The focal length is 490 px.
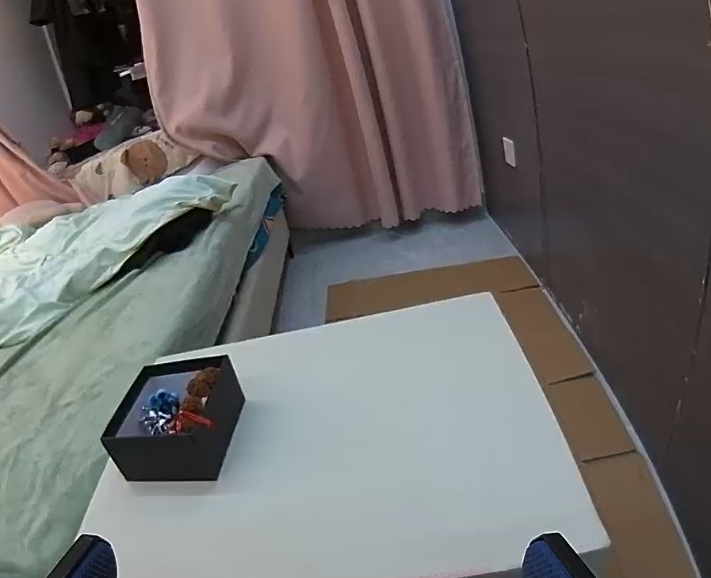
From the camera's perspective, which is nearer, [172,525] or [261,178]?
[172,525]

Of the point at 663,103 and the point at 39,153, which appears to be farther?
the point at 39,153

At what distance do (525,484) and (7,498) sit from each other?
0.55 metres

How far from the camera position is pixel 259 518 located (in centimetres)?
35.5

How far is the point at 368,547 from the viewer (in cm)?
31.1

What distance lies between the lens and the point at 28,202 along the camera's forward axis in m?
1.80

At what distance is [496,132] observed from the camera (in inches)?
64.38

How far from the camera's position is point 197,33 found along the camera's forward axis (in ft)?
5.27

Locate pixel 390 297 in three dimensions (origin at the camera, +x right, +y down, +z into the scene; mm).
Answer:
(112, 27, 1579)

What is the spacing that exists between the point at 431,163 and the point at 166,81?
41.94 inches

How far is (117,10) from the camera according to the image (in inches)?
81.67

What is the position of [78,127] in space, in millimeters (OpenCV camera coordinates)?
(-1586, -1055, 2474)

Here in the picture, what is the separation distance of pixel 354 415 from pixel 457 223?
5.532 ft

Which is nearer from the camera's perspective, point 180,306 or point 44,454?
point 44,454

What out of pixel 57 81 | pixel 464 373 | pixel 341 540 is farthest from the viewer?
pixel 57 81

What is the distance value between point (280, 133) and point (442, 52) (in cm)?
69.8

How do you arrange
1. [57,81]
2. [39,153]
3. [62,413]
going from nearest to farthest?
[62,413] < [39,153] < [57,81]

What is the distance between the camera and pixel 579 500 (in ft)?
0.99

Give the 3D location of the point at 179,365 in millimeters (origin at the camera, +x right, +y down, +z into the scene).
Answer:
(-185, 76, 489)

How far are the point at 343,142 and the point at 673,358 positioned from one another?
145.1 centimetres

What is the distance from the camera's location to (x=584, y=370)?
1082 mm

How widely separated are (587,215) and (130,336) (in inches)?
38.42

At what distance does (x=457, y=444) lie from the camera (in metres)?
0.39
